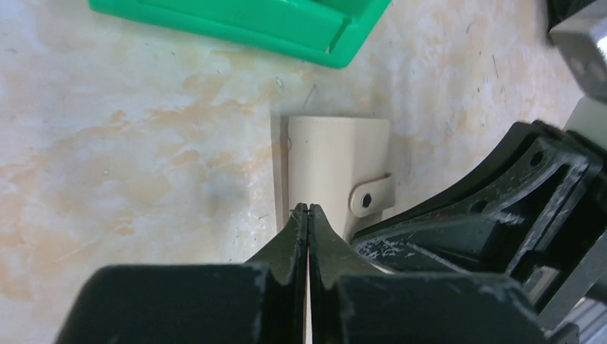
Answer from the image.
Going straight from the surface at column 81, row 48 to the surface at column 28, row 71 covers 2.2 cm.
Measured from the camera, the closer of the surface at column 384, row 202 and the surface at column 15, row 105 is the surface at column 15, row 105.
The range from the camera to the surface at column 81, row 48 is 13.3 cm.
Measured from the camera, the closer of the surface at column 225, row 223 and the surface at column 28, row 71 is the surface at column 28, row 71.
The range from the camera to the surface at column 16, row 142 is 12.4 cm.
